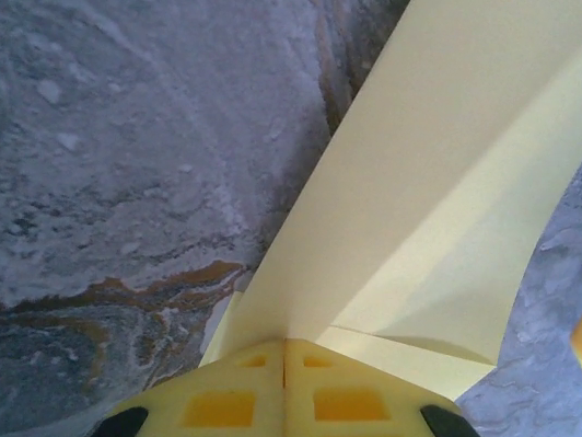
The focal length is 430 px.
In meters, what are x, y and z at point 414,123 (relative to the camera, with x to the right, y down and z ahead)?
(0.026, -0.020, 0.091)

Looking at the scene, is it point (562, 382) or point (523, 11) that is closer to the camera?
point (523, 11)

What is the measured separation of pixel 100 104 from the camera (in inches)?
2.29

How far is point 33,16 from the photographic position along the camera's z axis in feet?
0.166

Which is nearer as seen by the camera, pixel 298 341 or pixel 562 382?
pixel 298 341

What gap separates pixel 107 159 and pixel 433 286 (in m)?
0.087

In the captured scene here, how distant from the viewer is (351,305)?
10.0cm

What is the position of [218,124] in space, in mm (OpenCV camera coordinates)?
(-12, -15, 69)

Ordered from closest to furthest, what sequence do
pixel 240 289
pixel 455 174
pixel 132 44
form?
pixel 132 44, pixel 240 289, pixel 455 174

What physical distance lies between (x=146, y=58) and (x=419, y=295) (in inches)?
3.41

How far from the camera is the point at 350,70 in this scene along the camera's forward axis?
7.9 centimetres

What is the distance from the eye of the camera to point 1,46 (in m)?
0.050

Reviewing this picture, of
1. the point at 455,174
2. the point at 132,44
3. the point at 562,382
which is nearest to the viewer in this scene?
the point at 132,44

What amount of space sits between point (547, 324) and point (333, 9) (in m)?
0.157

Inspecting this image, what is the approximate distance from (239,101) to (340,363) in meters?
0.049

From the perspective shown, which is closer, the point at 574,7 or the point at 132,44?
the point at 132,44

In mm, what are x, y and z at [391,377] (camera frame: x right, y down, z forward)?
(17, 26, 73)

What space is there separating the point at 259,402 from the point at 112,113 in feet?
0.157

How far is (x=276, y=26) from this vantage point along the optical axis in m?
0.068

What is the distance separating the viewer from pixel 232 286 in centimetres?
8.2

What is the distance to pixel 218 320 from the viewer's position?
8.3cm

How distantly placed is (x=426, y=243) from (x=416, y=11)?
0.174 feet

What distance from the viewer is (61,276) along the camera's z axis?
0.064 metres
